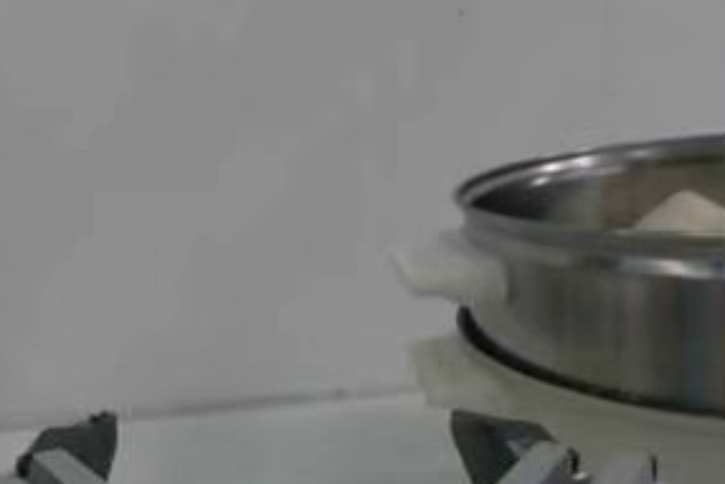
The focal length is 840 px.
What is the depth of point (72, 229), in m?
0.745
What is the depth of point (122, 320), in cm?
75.7
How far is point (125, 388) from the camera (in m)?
0.768
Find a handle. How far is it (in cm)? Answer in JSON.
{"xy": [447, 269], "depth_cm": 40.3}
